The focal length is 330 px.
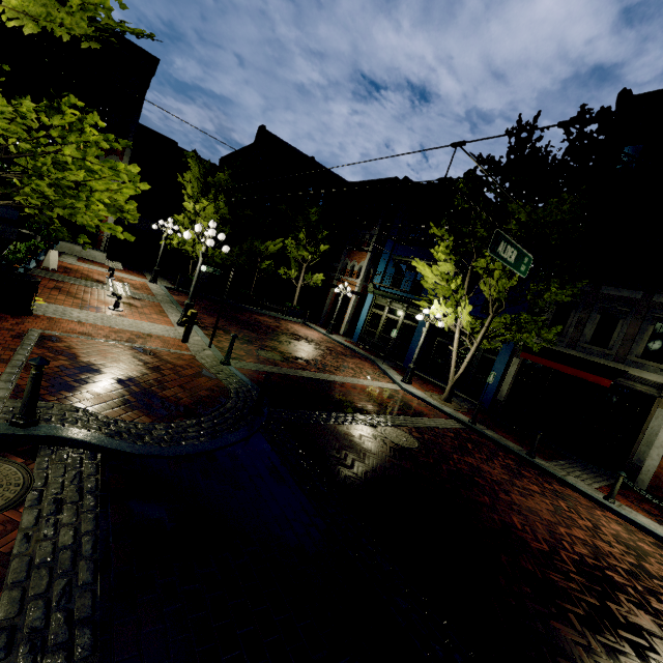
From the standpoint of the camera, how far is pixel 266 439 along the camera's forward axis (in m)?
6.00

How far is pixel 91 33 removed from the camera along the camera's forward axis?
418 cm

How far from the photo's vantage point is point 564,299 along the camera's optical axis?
11.0 metres

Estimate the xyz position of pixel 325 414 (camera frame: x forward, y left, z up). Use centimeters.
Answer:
(817, 14, -206)

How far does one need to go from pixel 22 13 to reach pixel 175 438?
17.8 feet

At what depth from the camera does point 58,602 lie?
8.29 ft

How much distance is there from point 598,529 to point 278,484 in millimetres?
7092

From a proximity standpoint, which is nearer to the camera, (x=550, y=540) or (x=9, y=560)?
(x=9, y=560)

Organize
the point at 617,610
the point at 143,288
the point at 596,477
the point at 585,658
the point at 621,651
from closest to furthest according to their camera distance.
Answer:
the point at 585,658 < the point at 621,651 < the point at 617,610 < the point at 596,477 < the point at 143,288

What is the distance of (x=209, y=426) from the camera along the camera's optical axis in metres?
5.73

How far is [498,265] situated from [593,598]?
9.68 metres

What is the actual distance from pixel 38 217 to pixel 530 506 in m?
10.0

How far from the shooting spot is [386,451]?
288 inches

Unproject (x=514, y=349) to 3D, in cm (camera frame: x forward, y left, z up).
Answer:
(1515, -836, -83)

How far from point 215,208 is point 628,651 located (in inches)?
856

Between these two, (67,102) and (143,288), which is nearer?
(67,102)

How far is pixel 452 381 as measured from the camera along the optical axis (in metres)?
13.7

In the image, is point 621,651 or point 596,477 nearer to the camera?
point 621,651

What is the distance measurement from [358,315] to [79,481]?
22911 millimetres

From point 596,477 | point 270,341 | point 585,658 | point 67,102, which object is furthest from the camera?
point 270,341

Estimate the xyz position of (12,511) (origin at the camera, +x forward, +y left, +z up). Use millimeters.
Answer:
(3113, 2992, -1688)

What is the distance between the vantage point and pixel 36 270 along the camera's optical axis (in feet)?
39.4

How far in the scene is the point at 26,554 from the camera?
278 centimetres
